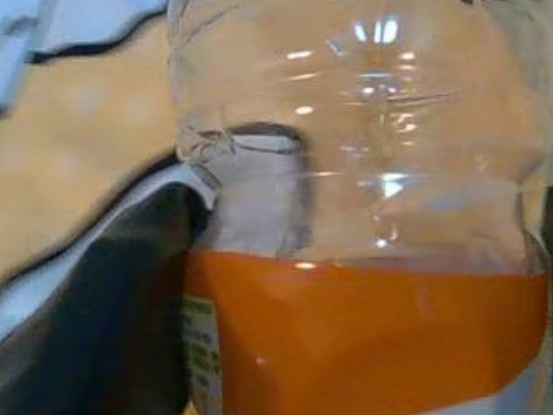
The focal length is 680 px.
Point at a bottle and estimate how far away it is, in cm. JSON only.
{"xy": [367, 188], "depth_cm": 7.8}
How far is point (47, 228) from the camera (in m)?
0.19
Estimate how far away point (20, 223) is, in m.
0.19
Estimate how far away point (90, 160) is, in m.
0.19
